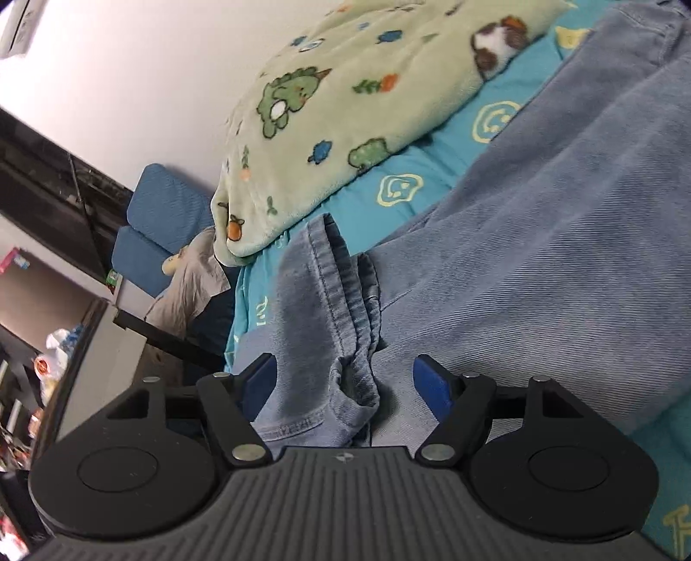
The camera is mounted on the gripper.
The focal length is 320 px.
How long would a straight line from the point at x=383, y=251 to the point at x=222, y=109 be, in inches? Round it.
The real-world distance between the point at x=383, y=251 and the point at x=222, y=109 is approximately 42 in.
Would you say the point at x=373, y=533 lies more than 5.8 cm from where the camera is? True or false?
false
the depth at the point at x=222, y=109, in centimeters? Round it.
Relative to the camera, the point at x=222, y=109 sits at a depth of 100 cm.
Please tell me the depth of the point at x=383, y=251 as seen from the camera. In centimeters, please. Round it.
Relative to the camera, the point at x=383, y=251 sits at a depth of 28 cm.
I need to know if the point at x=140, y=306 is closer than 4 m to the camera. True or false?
true
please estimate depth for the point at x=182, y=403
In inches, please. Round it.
The depth of the point at x=182, y=403 is 3 in.
